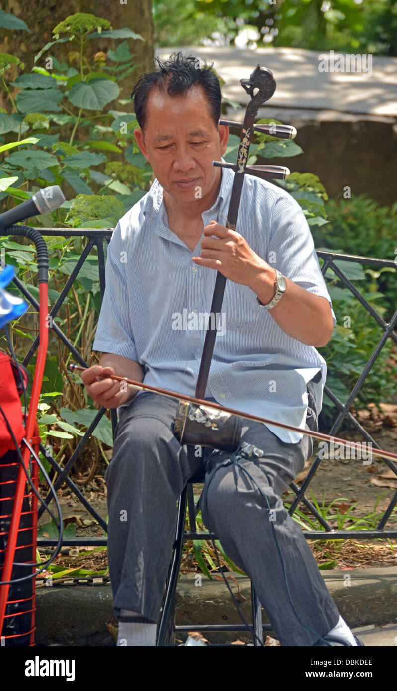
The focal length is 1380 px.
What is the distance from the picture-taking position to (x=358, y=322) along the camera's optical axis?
8.80 meters

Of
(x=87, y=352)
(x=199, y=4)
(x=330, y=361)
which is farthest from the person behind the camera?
(x=199, y=4)

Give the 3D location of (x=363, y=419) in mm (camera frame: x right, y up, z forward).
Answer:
(1050, -471, 8727)

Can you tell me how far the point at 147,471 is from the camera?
337 centimetres

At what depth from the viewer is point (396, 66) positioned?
648 inches

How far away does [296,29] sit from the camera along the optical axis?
31.4 metres

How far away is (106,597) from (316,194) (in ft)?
8.80

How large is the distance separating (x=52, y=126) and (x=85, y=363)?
3000 millimetres

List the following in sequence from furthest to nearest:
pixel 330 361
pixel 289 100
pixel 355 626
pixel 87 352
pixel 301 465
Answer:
pixel 289 100 → pixel 330 361 → pixel 87 352 → pixel 355 626 → pixel 301 465

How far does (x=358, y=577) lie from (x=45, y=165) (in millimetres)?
1945

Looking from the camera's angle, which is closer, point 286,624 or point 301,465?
point 286,624

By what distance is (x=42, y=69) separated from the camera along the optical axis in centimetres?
616

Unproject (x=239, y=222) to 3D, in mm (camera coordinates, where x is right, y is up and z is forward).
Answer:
(121, 364, 4070)

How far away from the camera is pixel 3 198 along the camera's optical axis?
5.32 metres

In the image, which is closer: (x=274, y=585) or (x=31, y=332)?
(x=274, y=585)

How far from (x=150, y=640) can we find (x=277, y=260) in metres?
1.21

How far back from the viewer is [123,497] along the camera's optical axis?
3.40 meters

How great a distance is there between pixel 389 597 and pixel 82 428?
1.77m

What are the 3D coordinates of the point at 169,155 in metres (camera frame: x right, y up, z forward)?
(-0.08, 0.54, 3.94)

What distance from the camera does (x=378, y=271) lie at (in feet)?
34.2

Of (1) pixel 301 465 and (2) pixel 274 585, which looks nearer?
(2) pixel 274 585

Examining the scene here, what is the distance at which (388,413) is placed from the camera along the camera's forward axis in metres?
8.95
